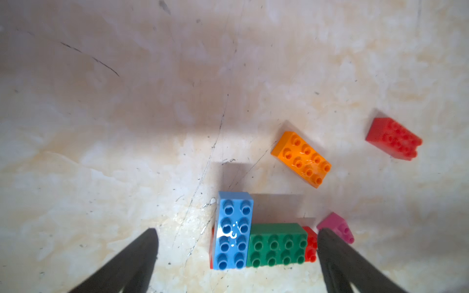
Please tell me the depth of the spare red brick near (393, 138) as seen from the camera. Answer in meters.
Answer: 0.204 meters.
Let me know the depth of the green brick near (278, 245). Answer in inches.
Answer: 6.4 inches.
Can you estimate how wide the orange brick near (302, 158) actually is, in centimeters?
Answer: 3.1 centimeters.
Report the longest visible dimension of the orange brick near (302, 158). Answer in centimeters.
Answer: 6.6 centimeters.
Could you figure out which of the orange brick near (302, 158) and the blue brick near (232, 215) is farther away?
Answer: The orange brick.
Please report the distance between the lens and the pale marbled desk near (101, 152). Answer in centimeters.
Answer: 15.3 centimeters.
